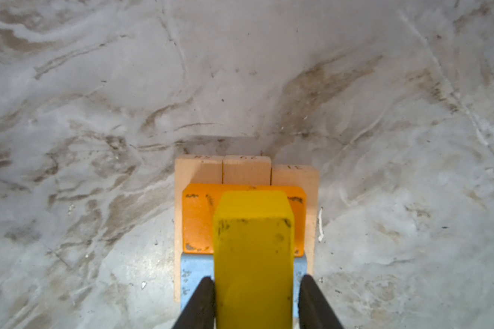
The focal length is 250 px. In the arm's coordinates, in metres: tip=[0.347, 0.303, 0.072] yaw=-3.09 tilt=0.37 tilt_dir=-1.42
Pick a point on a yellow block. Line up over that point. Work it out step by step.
Yellow block: at (253, 254)
Spot straight below the gripper: (254, 292)
Error right in the image ≈ 0.000 m
Error up in the image ≈ 0.017 m
Image right, in the arm's axes = (cos(yaw), sin(yaw)) = (cos(-3.09), sin(-3.09)) = (-0.999, -0.052)
Image up, in the arm's axes = (-sin(yaw), cos(yaw)) = (0.052, -0.999)
Move = error right * image right + error up * image up = 0.000 * (-0.999, -0.052) + 0.017 * (0.052, -0.999) = (0.001, -0.017) m
New position = tip + move = (0.347, 0.303) + (0.001, -0.017) = (0.348, 0.286) m
Length of the move = sqrt(0.001^2 + (-0.017)^2) = 0.017 m
Lined up before the move (within 0.02 m)? 0.017 < 0.02, so yes
